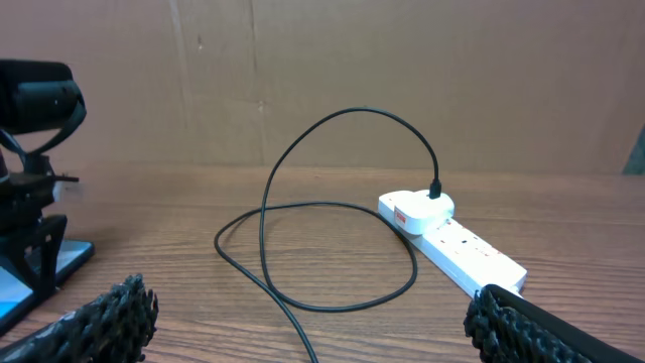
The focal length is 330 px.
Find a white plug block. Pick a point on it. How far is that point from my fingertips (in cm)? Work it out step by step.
Where the fingertips would meet: pixel (318, 300), depth ≈ 9.5 cm
White plug block: pixel (474, 263), depth ≈ 33.7 cm
Ahead = object depth - fingertip depth = 33.7 - 9.5 = 24.2 cm
Right of the fingertips ≈ 16.1 cm
Down from the fingertips ≈ 5.2 cm
Distance = √(ahead² + right² + down²) = √(24.2² + 16.1² + 5.2²) = 29.5 cm
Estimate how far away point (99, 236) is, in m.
0.44
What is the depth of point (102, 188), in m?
0.57
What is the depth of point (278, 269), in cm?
37.5
